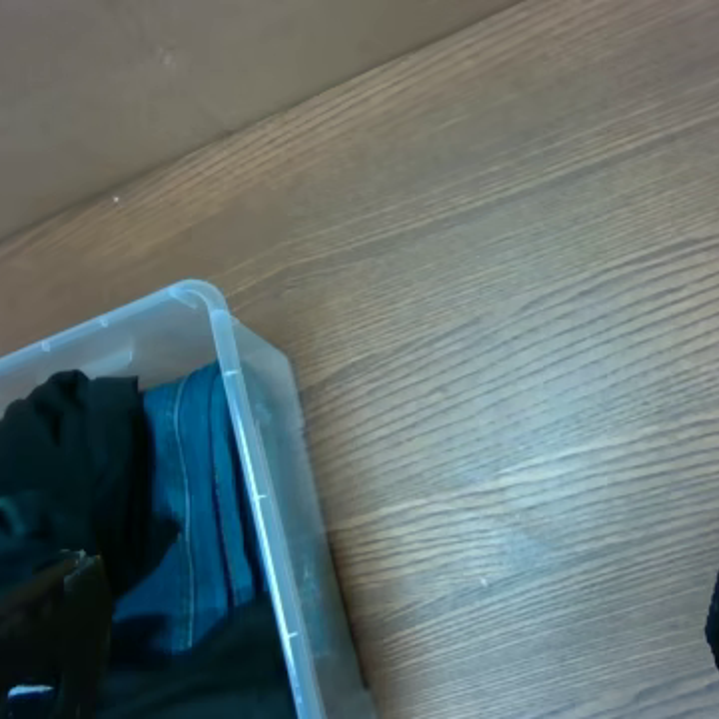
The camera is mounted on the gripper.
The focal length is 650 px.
Query: Work out how far left or right the container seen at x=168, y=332 is from the claw. Measure in centimetres. Round it.
Result: left by 18 centimetres
Query: Is the black garment seen at x=66, y=450 located on the left relative to the gripper in this image? Answer yes or no.
Result: yes
Query: How much further along its pointing direction must the tool tip go to reach the level of the container, in centimetres? Round it.
Result: 36 centimetres
Query: In the direction the gripper is pointing, how far off is the black garment seen at x=66, y=450, in centimetres? Round it.
Result: 31 centimetres
